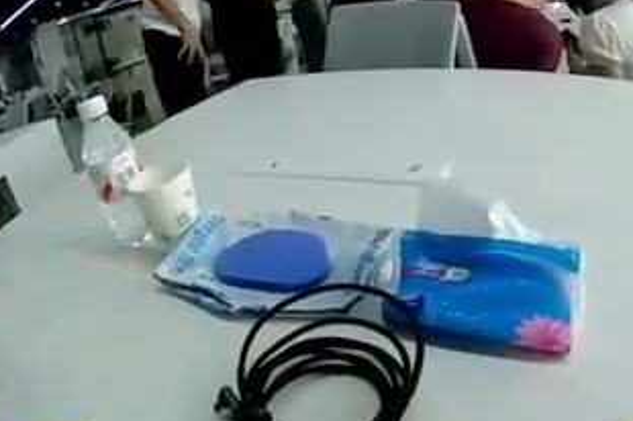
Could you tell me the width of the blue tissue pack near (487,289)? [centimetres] around 7 cm
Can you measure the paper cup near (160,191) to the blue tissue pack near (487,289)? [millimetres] around 320 mm
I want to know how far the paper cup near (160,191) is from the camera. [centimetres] around 41 cm
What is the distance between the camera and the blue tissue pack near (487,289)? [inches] around 11 in
